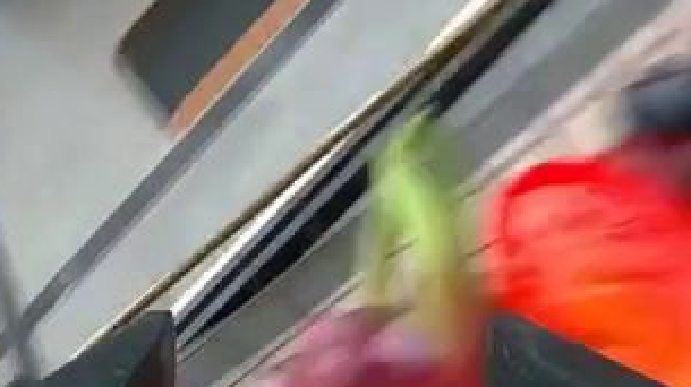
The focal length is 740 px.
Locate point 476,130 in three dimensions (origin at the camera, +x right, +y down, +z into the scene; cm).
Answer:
(6.2, -3.0, 36.4)

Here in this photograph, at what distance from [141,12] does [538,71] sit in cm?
188.9

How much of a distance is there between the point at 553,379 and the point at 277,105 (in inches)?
62.53

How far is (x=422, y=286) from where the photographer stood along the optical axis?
223mm

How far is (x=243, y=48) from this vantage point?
178.9 cm

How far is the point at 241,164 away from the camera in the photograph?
1622 millimetres

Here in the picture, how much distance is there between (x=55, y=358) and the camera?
164.2 cm

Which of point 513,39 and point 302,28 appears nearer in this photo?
point 513,39

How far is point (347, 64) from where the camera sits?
1599 millimetres

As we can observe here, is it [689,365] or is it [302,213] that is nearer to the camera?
[689,365]

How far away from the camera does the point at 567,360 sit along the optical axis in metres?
0.09

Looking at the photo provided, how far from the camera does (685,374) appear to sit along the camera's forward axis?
17.2 cm

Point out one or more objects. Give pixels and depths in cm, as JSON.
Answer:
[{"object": "red fruit", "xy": [599, 274], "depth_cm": 18.4}]

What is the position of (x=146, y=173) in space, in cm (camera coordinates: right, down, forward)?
(-49.0, -5.0, 175.8)

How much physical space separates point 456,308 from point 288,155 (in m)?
1.36

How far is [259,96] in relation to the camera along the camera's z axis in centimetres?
169.3

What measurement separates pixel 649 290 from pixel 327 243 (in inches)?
8.31

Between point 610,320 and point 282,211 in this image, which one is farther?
point 282,211
